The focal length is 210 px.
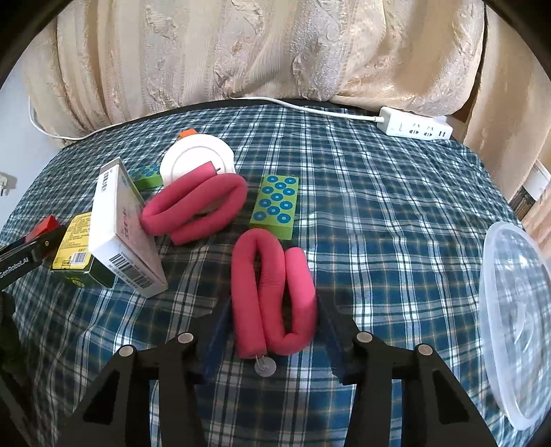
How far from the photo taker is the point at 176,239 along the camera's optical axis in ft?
0.478

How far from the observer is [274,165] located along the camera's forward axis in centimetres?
22.0

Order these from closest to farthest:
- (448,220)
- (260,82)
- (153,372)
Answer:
(153,372) < (448,220) < (260,82)

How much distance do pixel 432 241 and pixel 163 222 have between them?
22.4cm

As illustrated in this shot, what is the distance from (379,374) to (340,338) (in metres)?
0.025

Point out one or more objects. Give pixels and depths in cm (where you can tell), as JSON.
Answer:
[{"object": "white round disc", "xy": [193, 160], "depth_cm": 15.4}, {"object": "power strip", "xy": [413, 127], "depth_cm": 27.6}, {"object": "folded pink foam roller", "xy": [246, 282], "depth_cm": 11.5}, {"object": "clear plastic lid", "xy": [517, 309]}]

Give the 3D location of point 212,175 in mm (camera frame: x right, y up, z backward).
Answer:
(-49, 51, -153)

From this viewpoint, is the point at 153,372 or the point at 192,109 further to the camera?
the point at 192,109

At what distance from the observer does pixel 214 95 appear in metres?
0.364

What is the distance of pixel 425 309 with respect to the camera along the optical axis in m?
0.122

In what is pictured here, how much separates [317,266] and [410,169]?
0.201 meters

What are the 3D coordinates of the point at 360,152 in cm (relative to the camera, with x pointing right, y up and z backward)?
(10.6, 11.4, -23.9)

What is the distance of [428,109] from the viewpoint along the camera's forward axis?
0.239m

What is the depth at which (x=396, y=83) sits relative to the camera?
26.9 centimetres

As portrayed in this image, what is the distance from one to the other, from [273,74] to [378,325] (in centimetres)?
42.3

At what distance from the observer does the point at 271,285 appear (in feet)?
0.383

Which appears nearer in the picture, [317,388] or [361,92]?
[317,388]

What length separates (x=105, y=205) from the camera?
9.4 cm
